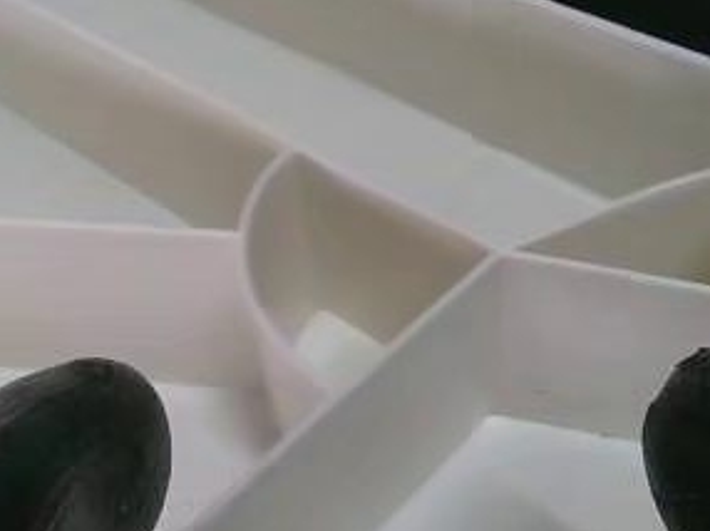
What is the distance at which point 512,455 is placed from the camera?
0.451ft

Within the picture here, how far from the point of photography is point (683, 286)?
132 mm

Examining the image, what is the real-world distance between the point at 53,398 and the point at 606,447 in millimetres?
84

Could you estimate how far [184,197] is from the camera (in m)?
0.190

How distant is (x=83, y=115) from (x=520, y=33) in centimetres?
8.7

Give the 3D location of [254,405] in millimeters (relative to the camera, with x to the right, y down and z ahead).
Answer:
(-15, 22, 152)

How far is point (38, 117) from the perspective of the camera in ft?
0.695

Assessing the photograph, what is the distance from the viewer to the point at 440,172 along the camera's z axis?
19.2 centimetres

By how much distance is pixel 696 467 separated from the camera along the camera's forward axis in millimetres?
91

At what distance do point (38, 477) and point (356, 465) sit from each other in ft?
0.180

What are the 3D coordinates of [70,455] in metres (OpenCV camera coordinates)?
(-0.023, 0.015, 0.080)

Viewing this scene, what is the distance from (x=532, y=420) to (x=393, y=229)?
3.6 cm

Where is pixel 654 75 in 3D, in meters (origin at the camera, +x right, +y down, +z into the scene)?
(0.049, -0.031, 0.168)

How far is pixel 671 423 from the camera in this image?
0.320 feet

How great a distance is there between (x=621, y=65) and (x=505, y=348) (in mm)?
61

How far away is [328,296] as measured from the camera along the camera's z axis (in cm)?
16.4

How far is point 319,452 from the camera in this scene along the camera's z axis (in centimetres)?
11.8
